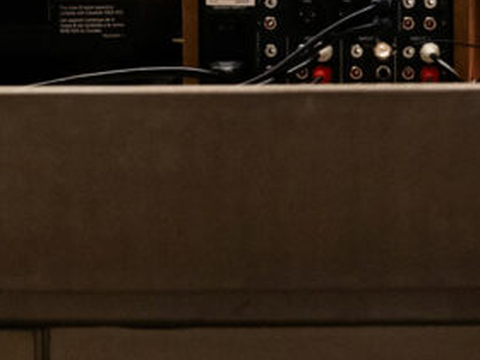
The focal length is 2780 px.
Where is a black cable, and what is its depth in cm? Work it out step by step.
Location: (129, 76)
Opposite edges: (23, 84), (222, 74)
Apparent size = √((222 − 23)² + (84 − 74)²) = 199 px
Physical size ≈ 12.1 cm
Distance from the camera = focal length × physical size ÷ apparent size = 2780 × 12.1 ÷ 199 = 169.0 cm
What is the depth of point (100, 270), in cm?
151.3
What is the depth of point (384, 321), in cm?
151.2
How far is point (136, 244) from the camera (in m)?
1.513
